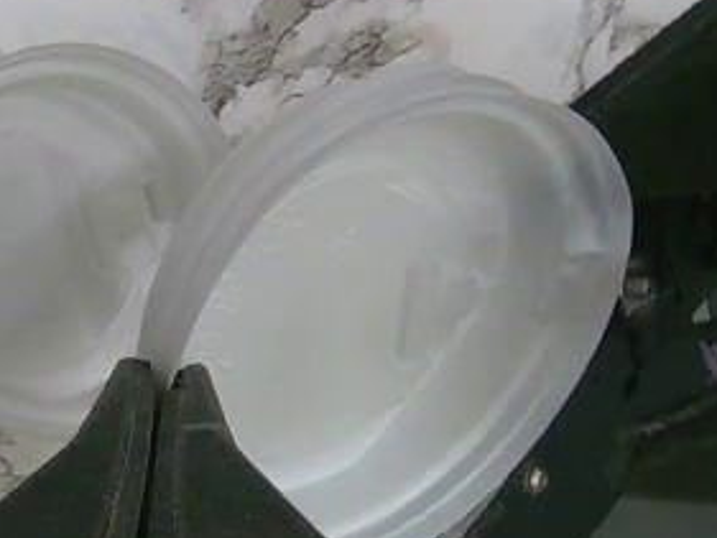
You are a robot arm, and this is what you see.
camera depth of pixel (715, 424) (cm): 13.7
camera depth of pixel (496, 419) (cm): 19.1
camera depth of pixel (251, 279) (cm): 15.2
